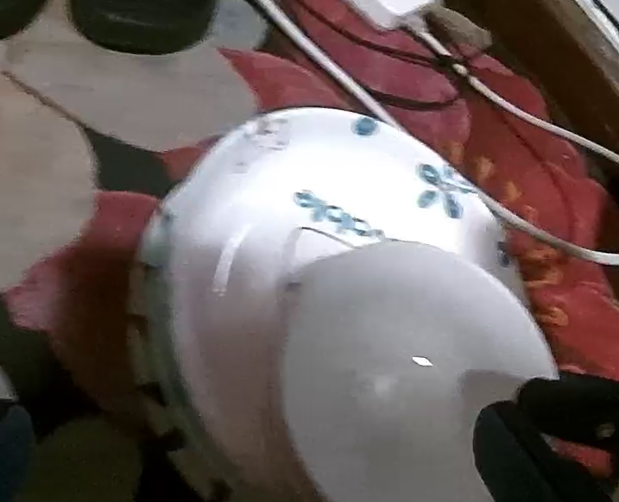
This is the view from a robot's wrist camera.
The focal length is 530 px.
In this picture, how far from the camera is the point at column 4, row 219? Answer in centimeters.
Depth: 21.3 cm.
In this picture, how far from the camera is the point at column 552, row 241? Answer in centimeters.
Depth: 31.3 cm.
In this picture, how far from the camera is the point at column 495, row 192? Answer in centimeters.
Depth: 39.3 cm.
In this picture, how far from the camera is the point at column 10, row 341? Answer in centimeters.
Depth: 19.4 cm.
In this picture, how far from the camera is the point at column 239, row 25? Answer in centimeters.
Depth: 34.0 cm.
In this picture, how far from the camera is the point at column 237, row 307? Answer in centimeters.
Depth: 21.0 cm.
